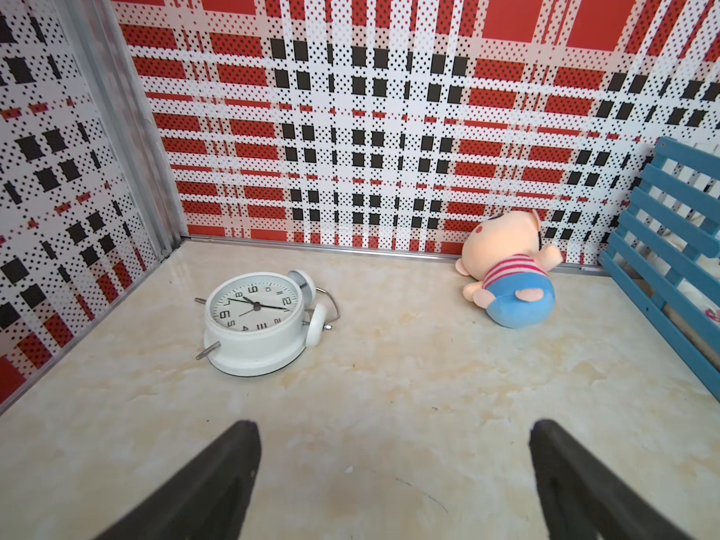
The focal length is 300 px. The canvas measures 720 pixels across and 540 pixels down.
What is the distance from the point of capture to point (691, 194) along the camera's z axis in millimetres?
353

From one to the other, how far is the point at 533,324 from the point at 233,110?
0.513 m

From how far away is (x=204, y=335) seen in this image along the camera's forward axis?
13.88 inches

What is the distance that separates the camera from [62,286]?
42.2 centimetres

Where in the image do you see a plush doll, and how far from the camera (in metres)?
(511, 290), 0.353 metres

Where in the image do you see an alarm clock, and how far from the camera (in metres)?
(256,323), 0.338 metres

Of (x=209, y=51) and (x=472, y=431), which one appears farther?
(x=209, y=51)

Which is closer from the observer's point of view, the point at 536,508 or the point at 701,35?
the point at 536,508

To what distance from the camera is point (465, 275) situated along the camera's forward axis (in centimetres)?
48.0

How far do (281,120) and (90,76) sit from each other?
0.229 meters

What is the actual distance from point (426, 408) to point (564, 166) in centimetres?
42.8

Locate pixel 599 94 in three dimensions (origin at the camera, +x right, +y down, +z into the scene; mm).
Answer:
(347, -238, 401)

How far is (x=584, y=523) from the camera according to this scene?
6.6 centimetres

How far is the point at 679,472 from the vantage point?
0.818ft

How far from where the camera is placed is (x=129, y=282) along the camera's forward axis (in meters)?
0.522

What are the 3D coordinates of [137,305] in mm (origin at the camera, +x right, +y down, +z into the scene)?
(-282, 43, 423)

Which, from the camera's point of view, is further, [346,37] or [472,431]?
[346,37]

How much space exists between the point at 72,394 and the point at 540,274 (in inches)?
20.21

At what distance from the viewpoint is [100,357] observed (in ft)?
1.185

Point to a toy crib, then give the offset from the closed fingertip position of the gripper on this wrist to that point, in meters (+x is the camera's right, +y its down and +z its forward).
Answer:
[684, 290], offset (0.437, -0.024, 0.276)
